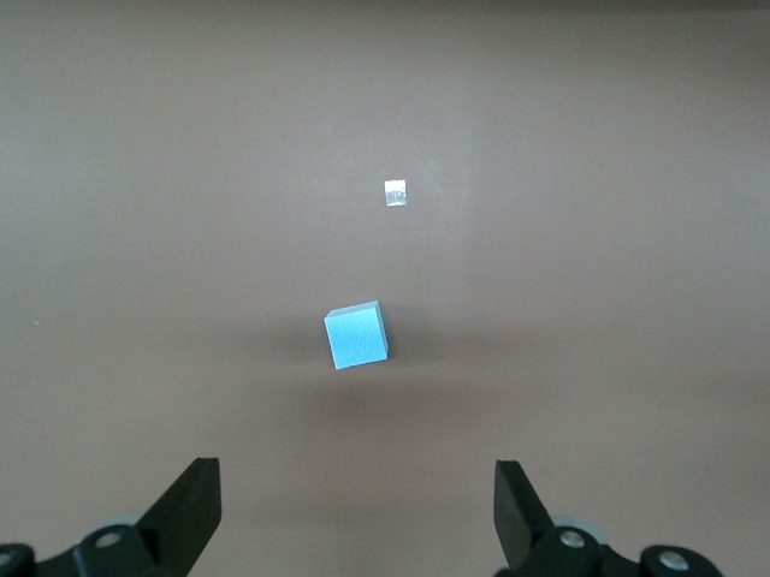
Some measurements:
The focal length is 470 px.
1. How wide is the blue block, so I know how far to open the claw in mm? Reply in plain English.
The real width of the blue block is roughly 62 millimetres.
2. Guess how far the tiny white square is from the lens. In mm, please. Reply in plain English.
From where the picture was taken, the tiny white square is about 556 millimetres away.
